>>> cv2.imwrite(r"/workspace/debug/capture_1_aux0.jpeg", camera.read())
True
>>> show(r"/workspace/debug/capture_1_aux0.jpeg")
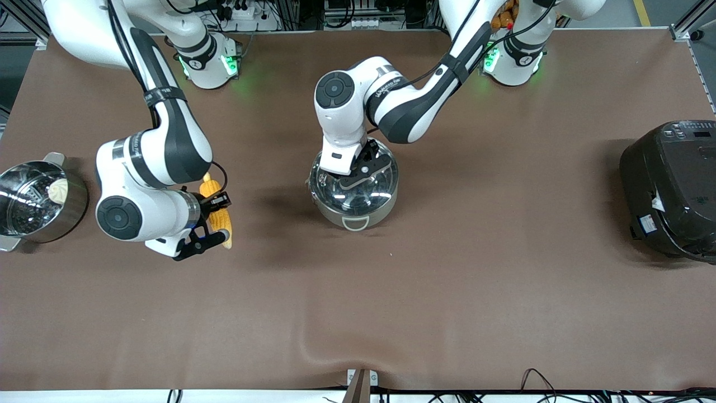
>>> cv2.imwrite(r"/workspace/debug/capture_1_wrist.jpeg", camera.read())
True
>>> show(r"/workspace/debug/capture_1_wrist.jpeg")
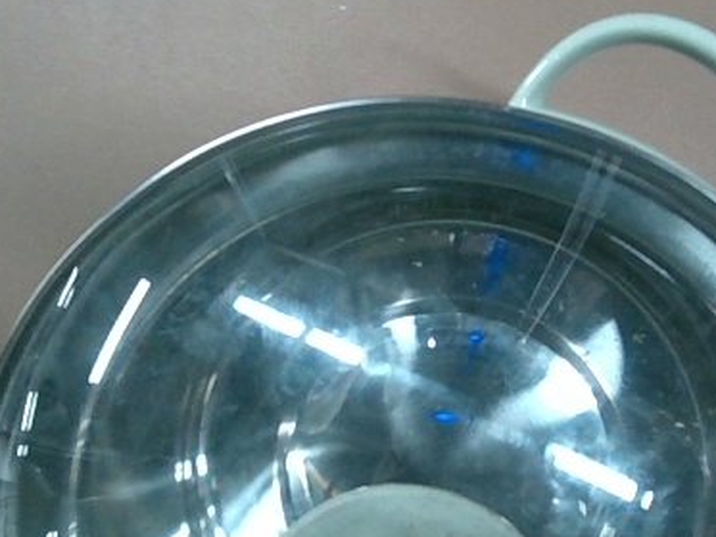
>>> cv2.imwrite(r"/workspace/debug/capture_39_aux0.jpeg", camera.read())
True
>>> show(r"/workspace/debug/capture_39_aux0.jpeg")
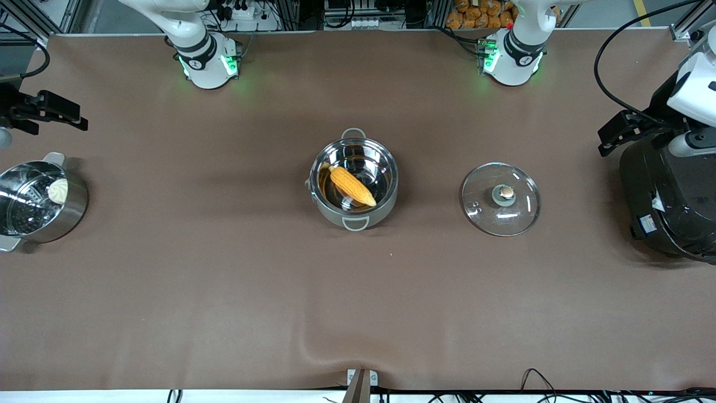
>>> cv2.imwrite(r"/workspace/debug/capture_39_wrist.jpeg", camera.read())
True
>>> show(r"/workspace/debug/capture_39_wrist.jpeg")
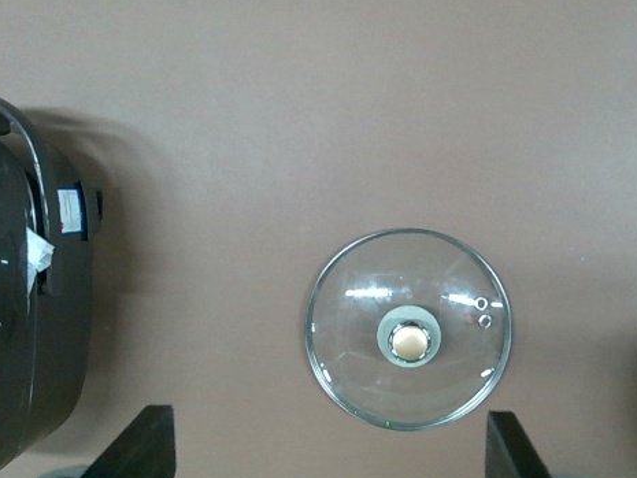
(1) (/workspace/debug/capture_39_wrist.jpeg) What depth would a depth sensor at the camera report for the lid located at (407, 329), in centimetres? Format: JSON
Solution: {"value_cm": 56}
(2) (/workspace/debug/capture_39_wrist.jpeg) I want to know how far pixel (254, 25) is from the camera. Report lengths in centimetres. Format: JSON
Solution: {"value_cm": 62}
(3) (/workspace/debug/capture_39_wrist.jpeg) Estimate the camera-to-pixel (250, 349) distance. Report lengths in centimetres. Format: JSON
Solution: {"value_cm": 65}
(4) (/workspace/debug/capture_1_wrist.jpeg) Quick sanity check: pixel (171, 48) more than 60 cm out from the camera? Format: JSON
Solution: {"value": false}
